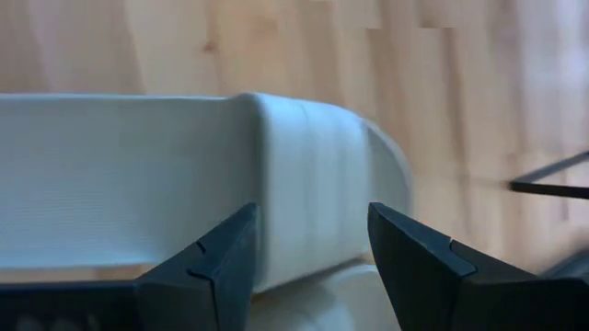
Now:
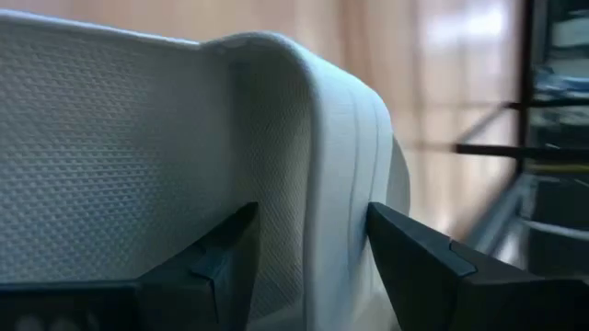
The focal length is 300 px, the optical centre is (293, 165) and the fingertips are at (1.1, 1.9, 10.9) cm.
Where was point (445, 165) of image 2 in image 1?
[499, 200]
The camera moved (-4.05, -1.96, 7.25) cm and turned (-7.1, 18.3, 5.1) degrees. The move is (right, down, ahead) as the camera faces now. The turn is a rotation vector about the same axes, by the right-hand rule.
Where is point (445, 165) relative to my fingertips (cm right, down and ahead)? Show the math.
In image 1: (499, 200)
Lens distortion: small
Without the rotation = (499, 200) rotated by (7.1, -18.3, -5.1) degrees = (380, 148)
Parallax in x = 380 - 445 = -65 px
Pixels from centre = 380 - 293 = 87 px
Depth = (focal length × move right - pixels from centre × move ahead) / parallax = (300 × (-4.05) - 87 × 7.25) / (-65) = (-1215 - 630.75) / (-65) = -1845.75 / (-65) = 28.4 cm
Right of the camera ≈ 14.5 cm
Down from the camera ≈ 0.0 cm
Offset = (right, down, depth) - fingertips = (14.5, 0.0, 28.4) - (1.1, 1.9, 10.9) = (13.4, -1.9, 17.5) cm
Between the fingers? no
